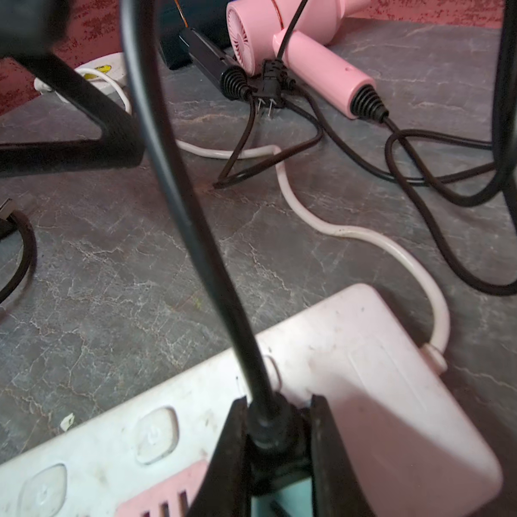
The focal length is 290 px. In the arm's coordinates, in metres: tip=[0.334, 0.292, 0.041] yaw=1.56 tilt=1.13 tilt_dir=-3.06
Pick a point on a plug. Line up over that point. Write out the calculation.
Plug: at (270, 423)
Where the gripper would land: (285, 418)
Error right in the picture: about 0.000 m
Error up in the picture: about -0.005 m
Picture right, in the arm's axes = (cos(yaw), sin(yaw)) = (cos(1.56), sin(1.56)) = (0.011, 1.000)
Picture up, in the arm's axes = (-sin(yaw), cos(yaw)) = (-1.000, 0.011)
Move = error right * picture right + error up * picture up = 0.000 * (0.011, 1.000) + (-0.005) * (-1.000, 0.011) = (0.005, 0.000) m
New position = tip + move = (0.334, 0.292) + (0.005, 0.000) = (0.339, 0.292) m
Length of the move = sqrt(0.005^2 + 0.000^2) = 0.005 m
Lined up before moving (within 0.02 m)? 0.005 < 0.02, so yes
